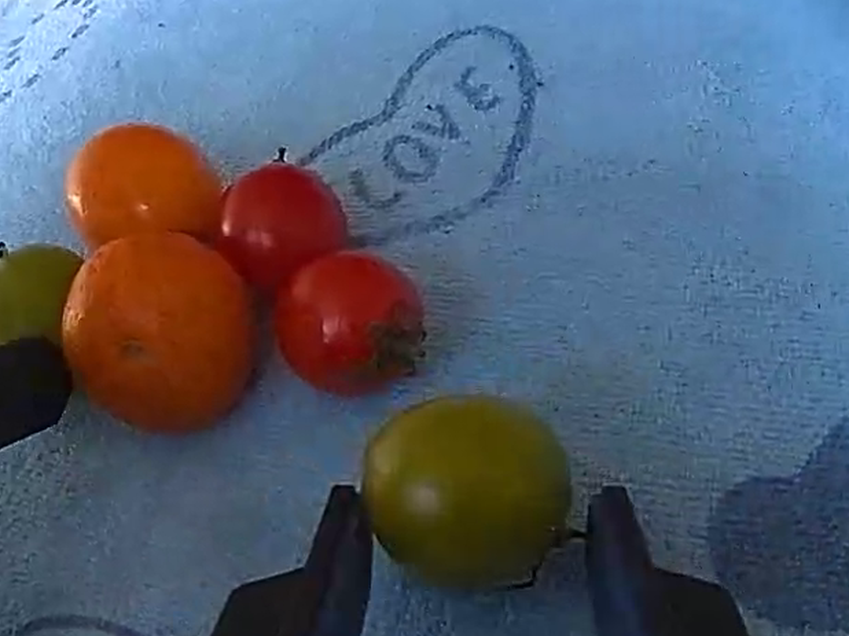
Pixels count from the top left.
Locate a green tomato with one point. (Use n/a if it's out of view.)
(x=469, y=489)
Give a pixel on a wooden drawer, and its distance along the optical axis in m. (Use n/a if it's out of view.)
n/a
